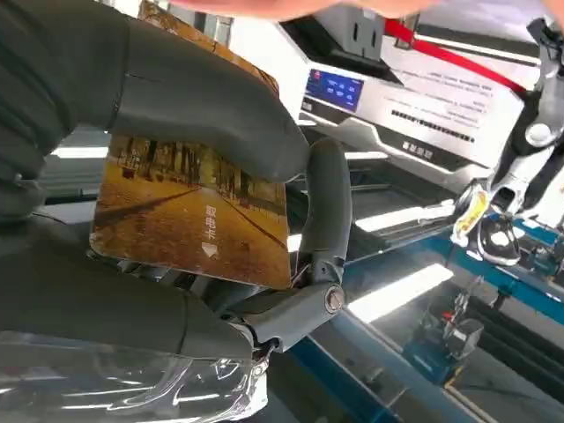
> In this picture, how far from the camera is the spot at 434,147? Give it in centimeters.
744.4 centimeters
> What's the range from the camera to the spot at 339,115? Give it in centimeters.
870.0 centimeters
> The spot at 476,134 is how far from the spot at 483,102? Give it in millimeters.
572 millimeters
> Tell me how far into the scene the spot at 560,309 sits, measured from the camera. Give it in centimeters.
350.9 centimeters
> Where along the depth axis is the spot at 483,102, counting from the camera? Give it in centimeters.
669.5 centimeters
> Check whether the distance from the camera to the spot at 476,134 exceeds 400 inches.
nope
